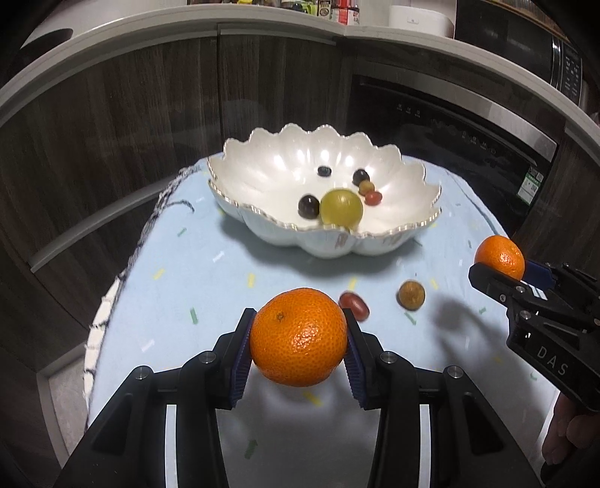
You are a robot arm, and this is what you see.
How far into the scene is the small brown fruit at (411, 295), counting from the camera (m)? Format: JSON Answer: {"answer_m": 0.187}
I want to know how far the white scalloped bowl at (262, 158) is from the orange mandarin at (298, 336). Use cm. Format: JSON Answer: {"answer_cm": 30.3}
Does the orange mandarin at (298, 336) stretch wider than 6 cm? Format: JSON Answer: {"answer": false}
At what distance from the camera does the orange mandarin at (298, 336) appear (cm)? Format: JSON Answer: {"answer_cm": 8.5}
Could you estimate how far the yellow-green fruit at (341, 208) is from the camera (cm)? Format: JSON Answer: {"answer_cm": 22.7}
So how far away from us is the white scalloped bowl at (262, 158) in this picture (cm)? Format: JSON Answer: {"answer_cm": 32.5}
